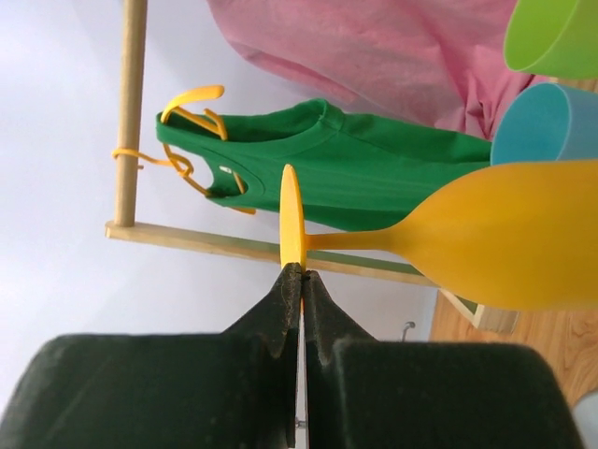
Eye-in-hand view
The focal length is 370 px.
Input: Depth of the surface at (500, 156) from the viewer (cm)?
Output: 30.7 centimetres.
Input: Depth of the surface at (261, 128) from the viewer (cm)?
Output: 40.8 centimetres.
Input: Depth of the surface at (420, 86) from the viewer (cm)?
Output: 59.7 centimetres.
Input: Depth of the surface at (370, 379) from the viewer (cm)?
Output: 3.2 centimetres.
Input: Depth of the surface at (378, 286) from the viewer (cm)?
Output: 75.0 centimetres.
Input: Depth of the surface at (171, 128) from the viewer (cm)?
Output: 39.9 centimetres.
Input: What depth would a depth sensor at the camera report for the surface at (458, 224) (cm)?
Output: 16.2 centimetres.
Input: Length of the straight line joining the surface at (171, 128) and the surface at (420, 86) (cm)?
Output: 40.9 centimetres.
